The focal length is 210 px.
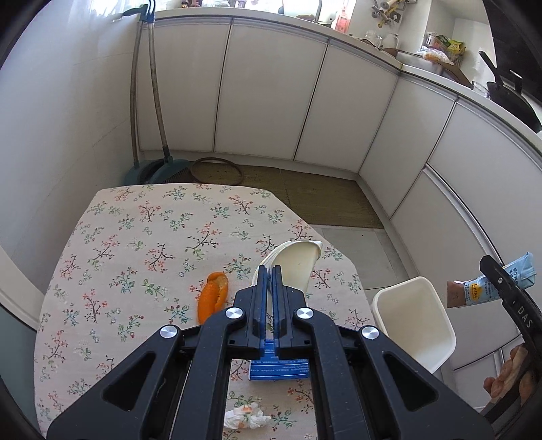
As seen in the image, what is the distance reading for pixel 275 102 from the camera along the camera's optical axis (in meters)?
0.801

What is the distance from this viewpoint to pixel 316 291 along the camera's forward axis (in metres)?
0.342

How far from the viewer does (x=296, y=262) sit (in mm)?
132

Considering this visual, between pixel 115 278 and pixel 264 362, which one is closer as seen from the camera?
pixel 264 362

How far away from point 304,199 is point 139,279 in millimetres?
792

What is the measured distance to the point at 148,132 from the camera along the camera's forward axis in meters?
0.802

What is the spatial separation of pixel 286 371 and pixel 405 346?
1.508ft

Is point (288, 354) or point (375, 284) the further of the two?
point (375, 284)

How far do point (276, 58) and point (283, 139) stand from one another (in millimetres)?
395

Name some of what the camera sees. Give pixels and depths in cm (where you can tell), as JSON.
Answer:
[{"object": "carton", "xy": [520, 271]}, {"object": "floral table", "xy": [152, 237], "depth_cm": 33.6}, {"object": "crumpled tissue", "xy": [247, 418]}, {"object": "orange peel", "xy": [213, 298], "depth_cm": 27.5}, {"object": "blue box", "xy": [281, 367], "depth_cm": 20.8}, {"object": "bin", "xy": [413, 322], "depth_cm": 41.9}]

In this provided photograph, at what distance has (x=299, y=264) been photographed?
133mm

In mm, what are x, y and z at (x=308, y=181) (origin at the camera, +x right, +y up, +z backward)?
(199, 211, -1076)

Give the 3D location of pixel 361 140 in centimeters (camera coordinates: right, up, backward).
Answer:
(47.3, 42.1, -96.6)

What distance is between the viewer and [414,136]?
0.681 metres

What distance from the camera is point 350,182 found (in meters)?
1.171

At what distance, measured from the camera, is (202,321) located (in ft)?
0.818

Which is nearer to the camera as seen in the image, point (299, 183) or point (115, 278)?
point (115, 278)

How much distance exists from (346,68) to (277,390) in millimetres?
1063
